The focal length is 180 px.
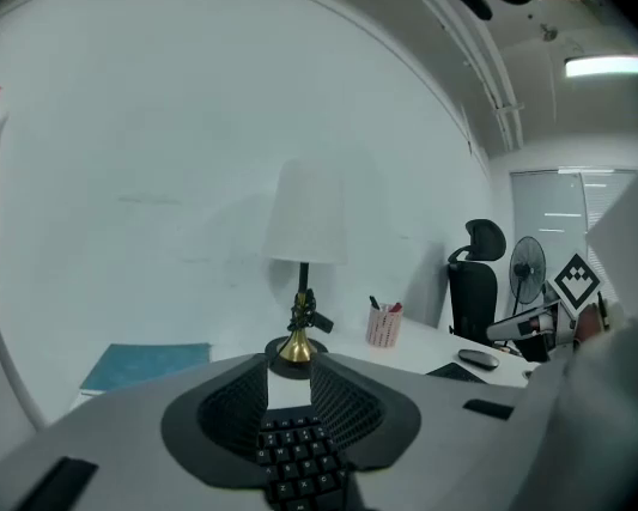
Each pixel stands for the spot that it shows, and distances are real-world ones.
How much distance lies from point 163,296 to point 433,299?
1095mm

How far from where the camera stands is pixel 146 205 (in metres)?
0.24

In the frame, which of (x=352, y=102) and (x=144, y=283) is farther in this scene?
(x=352, y=102)

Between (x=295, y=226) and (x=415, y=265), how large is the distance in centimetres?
64.4

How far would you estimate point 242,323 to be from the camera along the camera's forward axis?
0.35 metres

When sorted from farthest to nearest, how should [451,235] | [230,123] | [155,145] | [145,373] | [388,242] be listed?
[451,235]
[388,242]
[230,123]
[155,145]
[145,373]

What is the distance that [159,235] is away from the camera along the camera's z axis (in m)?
0.26

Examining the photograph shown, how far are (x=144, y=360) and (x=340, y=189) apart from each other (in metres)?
0.46

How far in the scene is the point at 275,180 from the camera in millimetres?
383

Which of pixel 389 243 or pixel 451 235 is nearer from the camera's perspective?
pixel 389 243

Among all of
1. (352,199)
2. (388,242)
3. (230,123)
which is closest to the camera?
(230,123)

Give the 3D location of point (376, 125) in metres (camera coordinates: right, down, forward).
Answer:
(0.219, -0.478, 0.581)

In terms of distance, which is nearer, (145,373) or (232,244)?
(145,373)

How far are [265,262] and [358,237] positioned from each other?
28.4 cm

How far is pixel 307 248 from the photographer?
26.2 cm

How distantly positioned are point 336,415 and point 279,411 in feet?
0.51

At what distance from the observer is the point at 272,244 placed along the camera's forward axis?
270 mm

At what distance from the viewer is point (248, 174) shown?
0.35m

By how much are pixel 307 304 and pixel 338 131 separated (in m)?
0.49

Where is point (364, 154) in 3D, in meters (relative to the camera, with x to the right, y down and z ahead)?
(0.150, -0.322, 0.540)

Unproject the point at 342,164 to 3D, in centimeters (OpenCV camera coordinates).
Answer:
(7.2, -26.0, 49.1)

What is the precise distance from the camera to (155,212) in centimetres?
25.2

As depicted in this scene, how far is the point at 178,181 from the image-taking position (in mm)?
274
